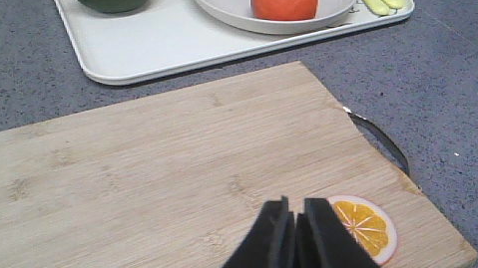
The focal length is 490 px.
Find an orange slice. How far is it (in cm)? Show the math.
Pixel: (368, 224)
Opposite edges: (341, 195), (393, 251)
Size in the image = √((393 - 341)² + (251 - 195)²) = 76 px
Real size ≈ 5.1 cm
Distance from the camera = focal length · real size / size in the image = 490 · 5.1 / 76 = 32.9 cm
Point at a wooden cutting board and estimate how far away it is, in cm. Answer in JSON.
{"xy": [111, 209], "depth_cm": 31.8}
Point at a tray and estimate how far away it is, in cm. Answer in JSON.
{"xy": [167, 38], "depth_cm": 49.8}
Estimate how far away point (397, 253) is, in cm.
31.1
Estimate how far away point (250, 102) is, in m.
0.41
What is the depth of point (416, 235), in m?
0.32
